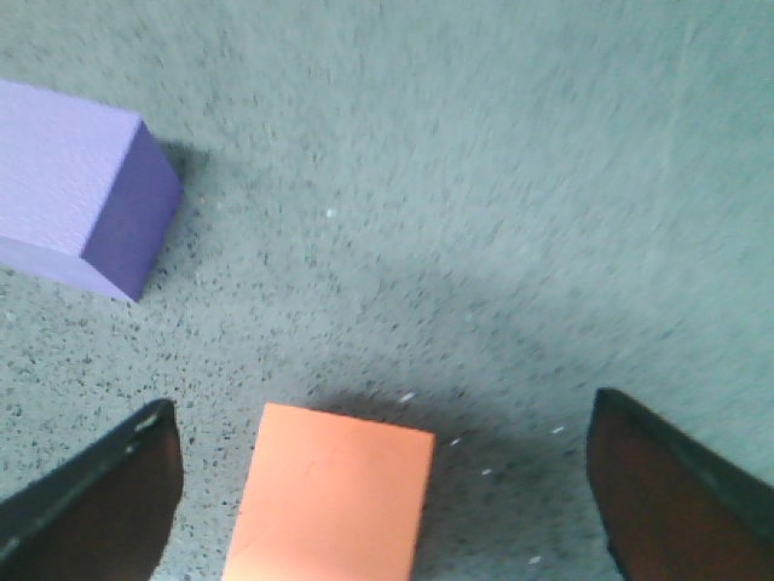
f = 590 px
- Relative to the gripper, how far over to the left or right is the orange cube @ (336, 483)? A rough figure will do. Say it as you would aloud.
- left two centimetres
